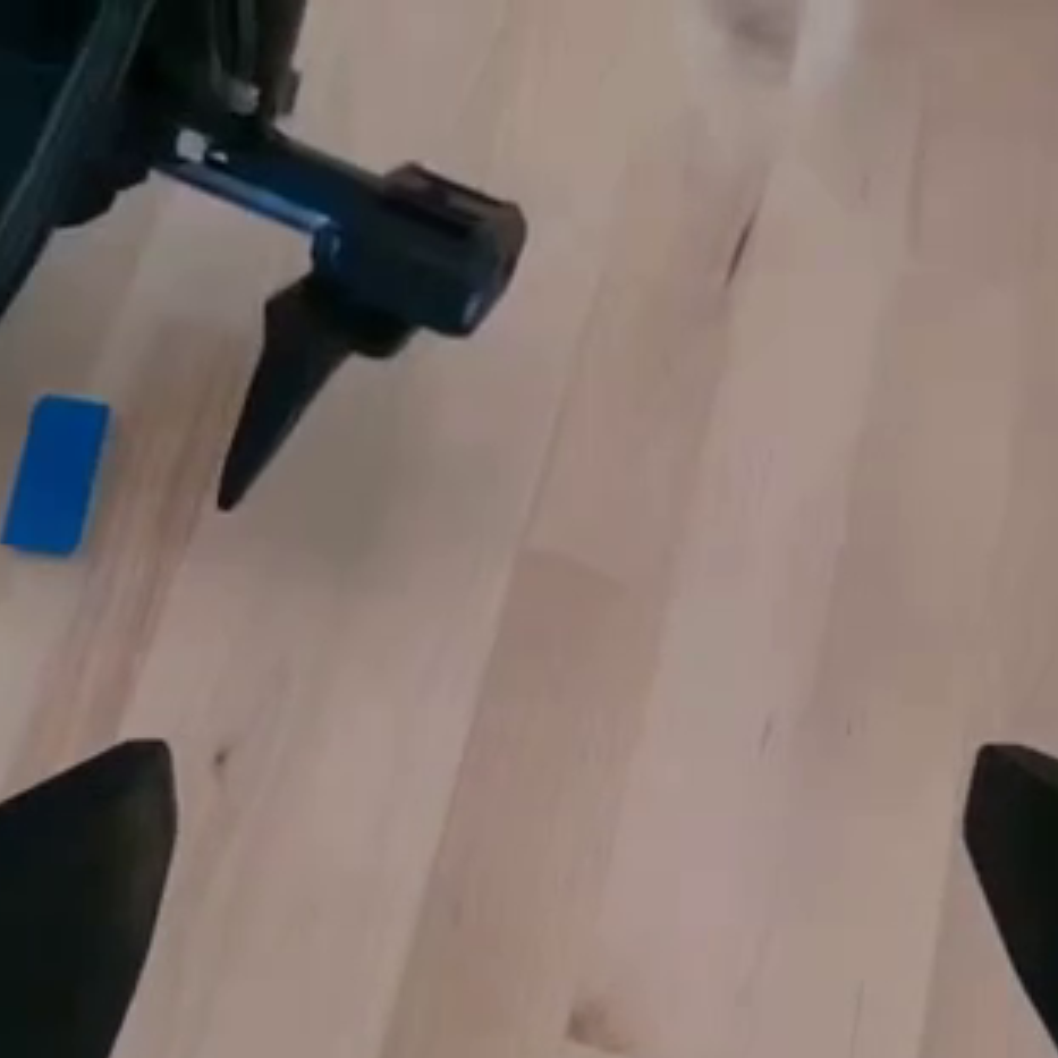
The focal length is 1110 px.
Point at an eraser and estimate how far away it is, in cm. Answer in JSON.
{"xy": [66, 440], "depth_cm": 33.0}
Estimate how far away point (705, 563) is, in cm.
33.5
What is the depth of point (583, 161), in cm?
37.3
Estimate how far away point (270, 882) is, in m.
0.301
